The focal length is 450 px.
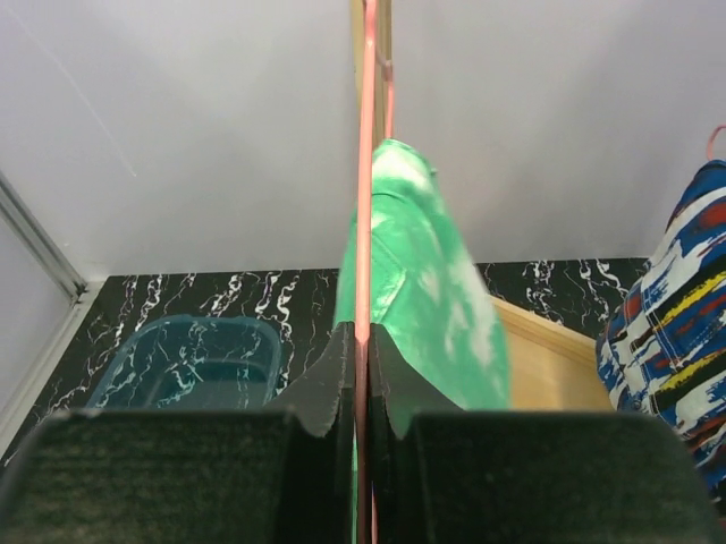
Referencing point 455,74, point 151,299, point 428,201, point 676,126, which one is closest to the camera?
point 428,201

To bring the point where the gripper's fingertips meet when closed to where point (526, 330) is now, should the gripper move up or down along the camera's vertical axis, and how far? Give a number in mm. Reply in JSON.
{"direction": "down", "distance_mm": 67}

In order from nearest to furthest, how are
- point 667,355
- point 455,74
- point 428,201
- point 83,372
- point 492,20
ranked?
point 428,201 → point 667,355 → point 492,20 → point 455,74 → point 83,372

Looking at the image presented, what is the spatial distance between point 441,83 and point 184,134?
0.391 metres

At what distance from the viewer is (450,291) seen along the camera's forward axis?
0.255 metres

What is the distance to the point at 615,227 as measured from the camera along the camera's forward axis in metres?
0.802

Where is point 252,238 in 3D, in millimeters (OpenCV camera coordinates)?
(-214, -71, 828)

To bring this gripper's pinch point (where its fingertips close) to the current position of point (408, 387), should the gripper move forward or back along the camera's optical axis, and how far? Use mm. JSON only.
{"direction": "back", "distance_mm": 59}

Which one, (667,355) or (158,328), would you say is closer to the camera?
(667,355)

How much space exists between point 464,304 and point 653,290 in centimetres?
28.2

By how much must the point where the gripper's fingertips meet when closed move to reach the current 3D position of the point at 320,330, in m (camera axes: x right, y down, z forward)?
(-0.080, 0.073, 0.622)

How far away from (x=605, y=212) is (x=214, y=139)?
66.8 centimetres

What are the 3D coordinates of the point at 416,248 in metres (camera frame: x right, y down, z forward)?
(0.028, -0.016, 0.249)

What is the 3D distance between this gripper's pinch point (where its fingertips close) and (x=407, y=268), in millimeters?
89

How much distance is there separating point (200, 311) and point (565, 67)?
711 millimetres

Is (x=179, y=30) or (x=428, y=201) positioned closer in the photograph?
(x=428, y=201)

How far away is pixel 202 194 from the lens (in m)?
0.754

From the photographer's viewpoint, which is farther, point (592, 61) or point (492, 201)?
point (492, 201)

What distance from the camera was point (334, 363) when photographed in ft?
0.343

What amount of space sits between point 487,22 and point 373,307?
50.9cm

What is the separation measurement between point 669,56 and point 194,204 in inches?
29.45

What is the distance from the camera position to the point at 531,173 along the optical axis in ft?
2.369

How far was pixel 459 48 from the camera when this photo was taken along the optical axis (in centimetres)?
58.2

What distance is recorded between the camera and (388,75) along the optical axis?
485 millimetres

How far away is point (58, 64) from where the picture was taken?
59.9 centimetres

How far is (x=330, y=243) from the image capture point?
0.833 m

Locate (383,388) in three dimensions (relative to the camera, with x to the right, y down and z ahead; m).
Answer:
(0.003, 0.023, 0.090)
